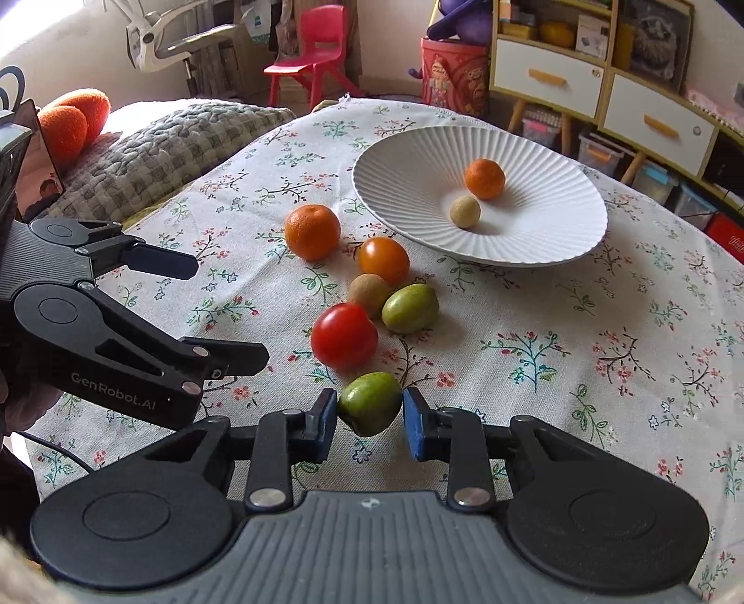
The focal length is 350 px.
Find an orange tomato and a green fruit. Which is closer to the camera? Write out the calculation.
Orange tomato: pixel (384, 260), depth ≈ 21.9 cm
Green fruit: pixel (370, 403), depth ≈ 13.4 cm
Depths: 13.4 < 21.9
Answer: green fruit
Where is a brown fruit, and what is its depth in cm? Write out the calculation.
Pixel: (368, 292)
Opposite edges: (352, 280), (384, 304)
Size in pixels = √((384 - 352)² + (304 - 280)²) = 40 px
True size ≈ 2.4 cm
Distance from the camera = focal length × true size / size in pixels = 350 × 2.4 / 40 = 21.0 cm
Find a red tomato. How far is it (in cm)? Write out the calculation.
Pixel: (344, 335)
Opposite edges: (328, 308), (359, 367)
Size in pixels = √((359 - 328)² + (367 - 308)²) = 67 px
True size ≈ 3.6 cm
Distance from the camera = focal length × true size / size in pixels = 350 × 3.6 / 67 = 18.8 cm
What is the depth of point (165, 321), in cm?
22.3
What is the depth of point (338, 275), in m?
0.241
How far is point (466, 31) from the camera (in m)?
0.849
